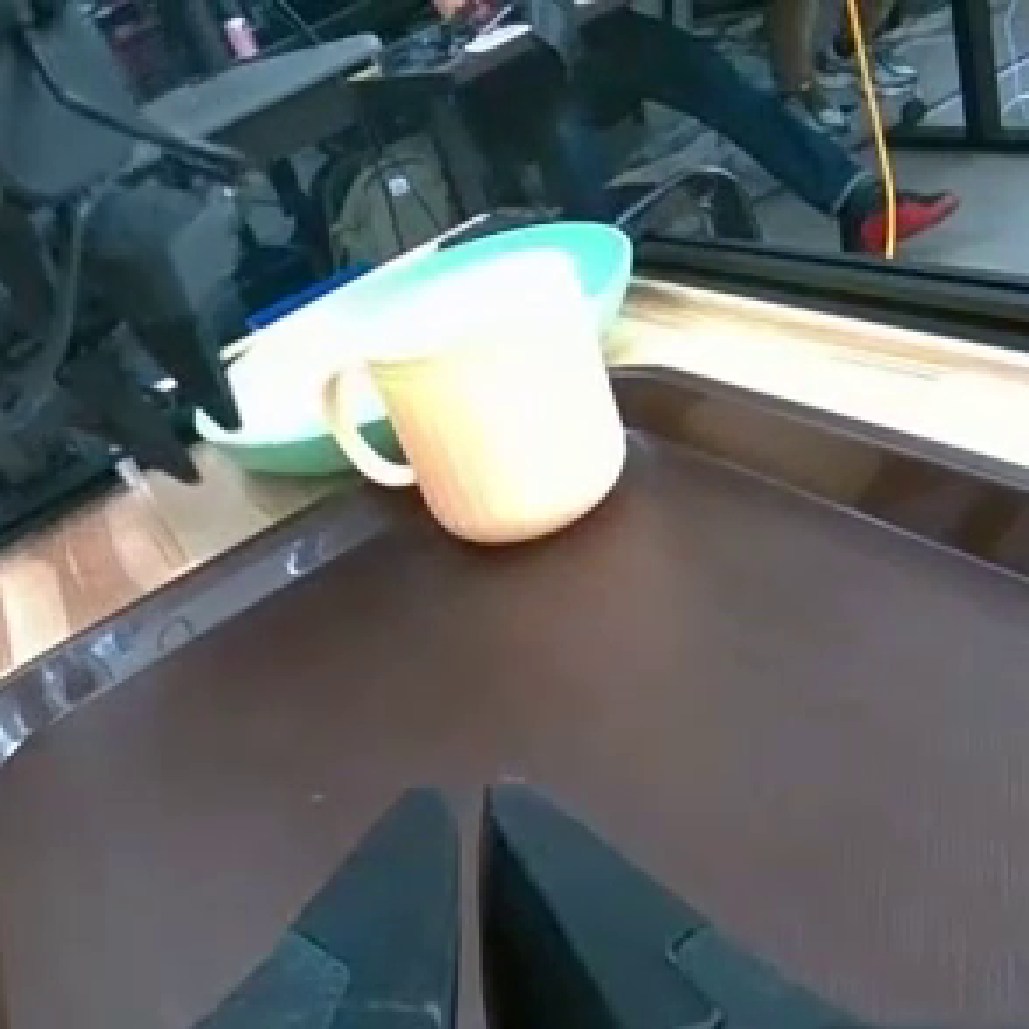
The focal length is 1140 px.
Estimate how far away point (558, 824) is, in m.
0.094
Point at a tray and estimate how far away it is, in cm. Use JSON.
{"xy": [1002, 729], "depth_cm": 28.6}
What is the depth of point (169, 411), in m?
0.730
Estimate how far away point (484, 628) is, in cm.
41.8
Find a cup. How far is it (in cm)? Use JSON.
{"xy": [481, 351], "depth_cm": 40.6}
